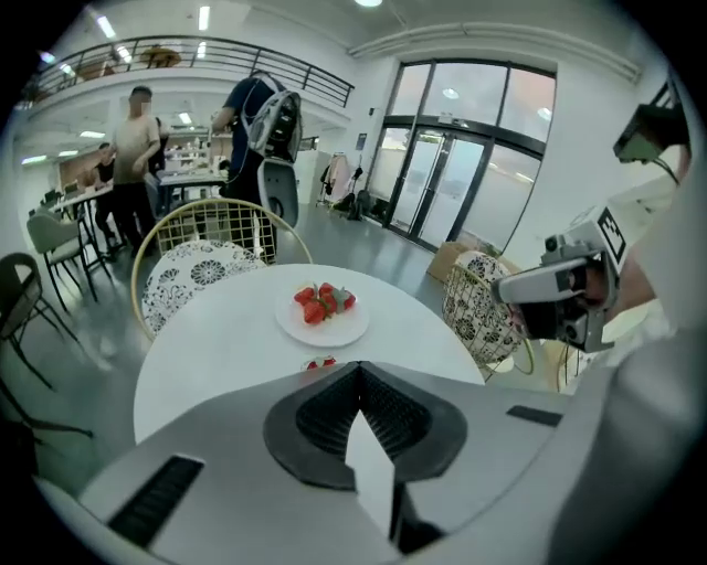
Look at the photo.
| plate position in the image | (325, 322) |
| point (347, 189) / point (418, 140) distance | 6.4 feet |
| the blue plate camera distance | not in frame |
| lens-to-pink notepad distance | not visible |
